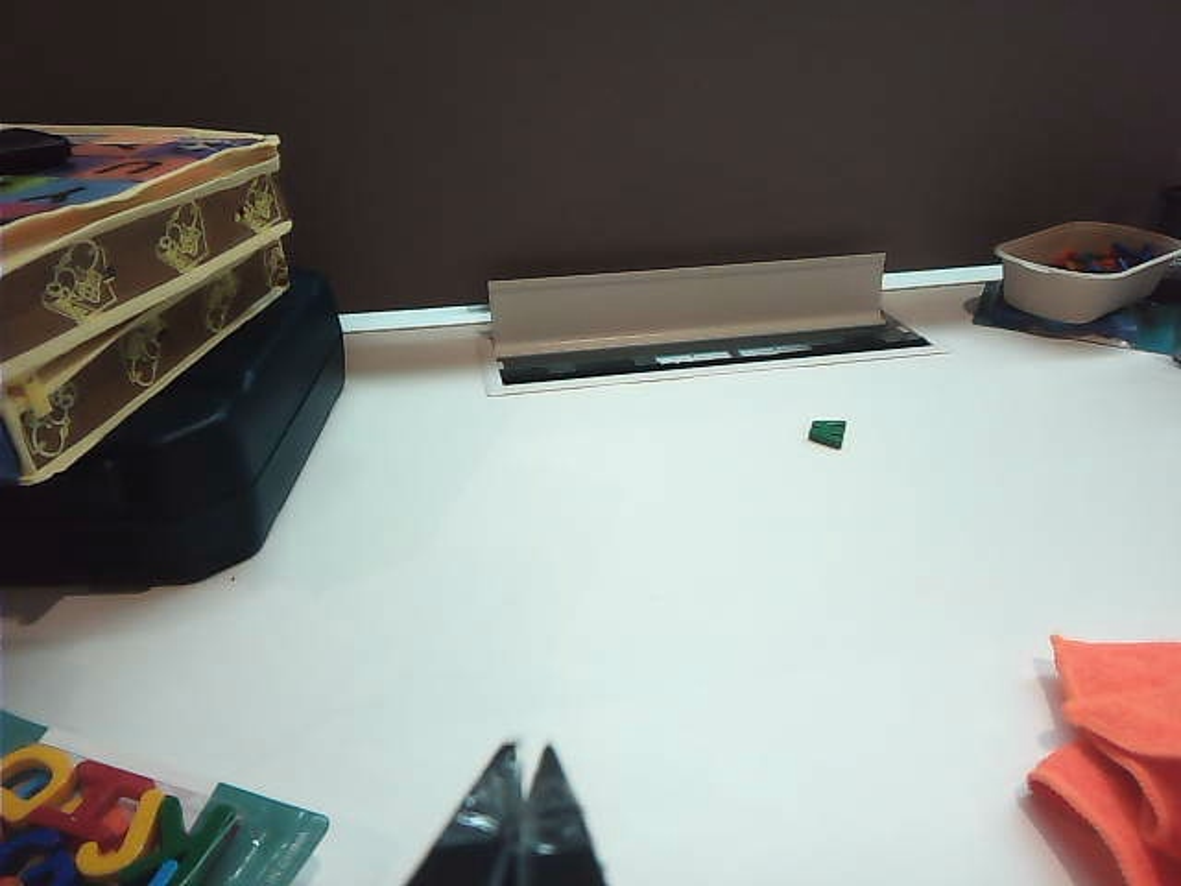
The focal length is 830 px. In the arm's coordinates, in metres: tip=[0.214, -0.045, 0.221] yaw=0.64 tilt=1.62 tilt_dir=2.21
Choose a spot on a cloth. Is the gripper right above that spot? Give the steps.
Cloth: pixel (1117, 765)
Going straight down, the gripper lands: below the picture
Offset right in the picture ≈ 0.199 m
Offset up in the picture ≈ 0.173 m
Picture right, in the arm's axes = (cos(yaw), sin(yaw)) = (cos(0.64), sin(0.64)) = (0.802, 0.597)
Picture up, in the arm's axes = (-sin(yaw), cos(yaw)) = (-0.597, 0.802)
Move = offset right · picture right + offset up · picture up = 0.199 · (0.802, 0.597) + 0.173 · (-0.597, 0.802) = (0.056, 0.258) m
Target = tip + move = (0.214, -0.045) + (0.056, 0.258) = (0.270, 0.213) m
Distance to move = √(0.056² + 0.258²) = 0.264 m
Lined up (within 0.02 m)? 0.264 ≥ 0.02, so no
